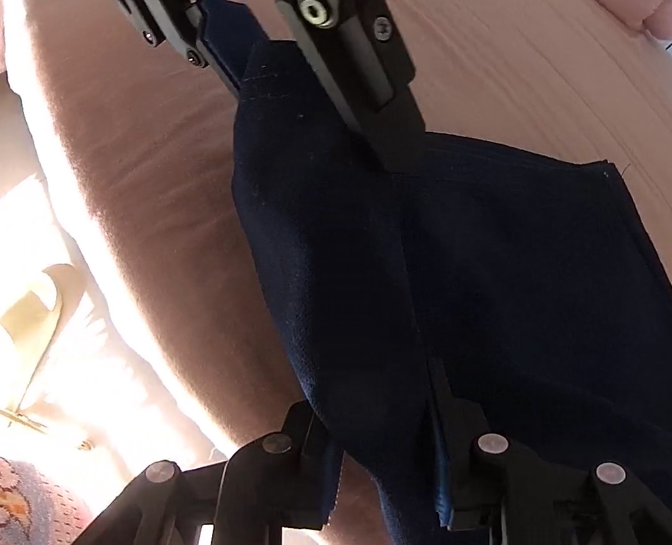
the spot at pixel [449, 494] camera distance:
6.5 centimeters
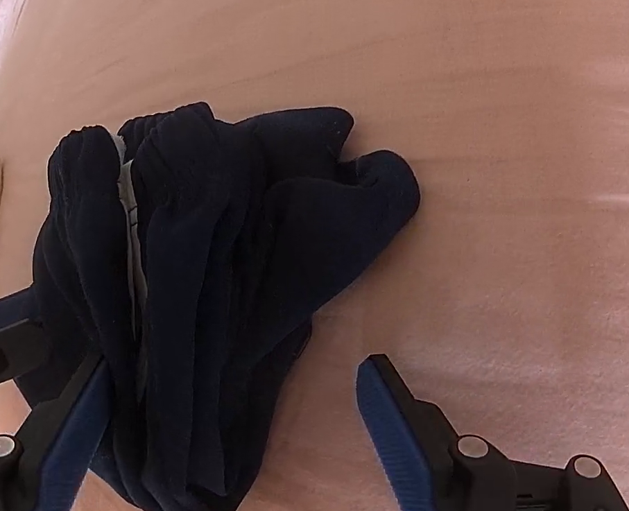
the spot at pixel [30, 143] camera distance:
32.0 centimeters
